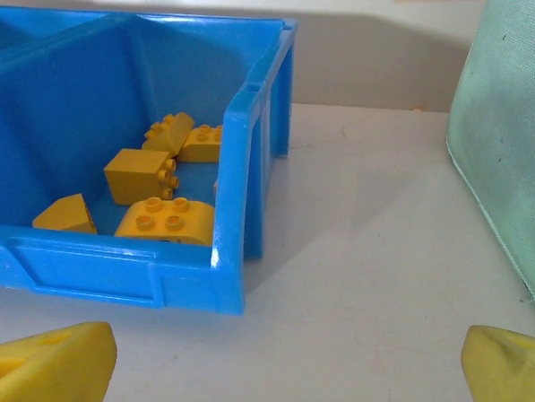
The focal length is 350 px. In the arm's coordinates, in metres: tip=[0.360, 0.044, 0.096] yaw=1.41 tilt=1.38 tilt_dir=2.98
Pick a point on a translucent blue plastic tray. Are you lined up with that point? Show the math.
Translucent blue plastic tray: pixel (88, 78)
Going straight down, the gripper lands: below the picture
Offset right in the picture ≈ -0.144 m
Offset up in the picture ≈ 0.203 m
Picture right, in the arm's axes = (cos(yaw), sin(yaw)) = (cos(1.41), sin(1.41)) = (0.160, 0.987)
Picture up, in the arm's axes = (-sin(yaw), cos(yaw)) = (-0.987, 0.160)
Move = offset right * picture right + offset up * picture up = -0.144 * (0.160, 0.987) + 0.203 * (-0.987, 0.160) = (-0.223, -0.110) m
New position = tip + move = (0.360, 0.044) + (-0.223, -0.110) = (0.137, -0.066) m
Distance to move = sqrt((-0.223)^2 + (-0.110)^2) = 0.249 m
Lined up (within 0.02 m)? 0.249 >= 0.02, so no
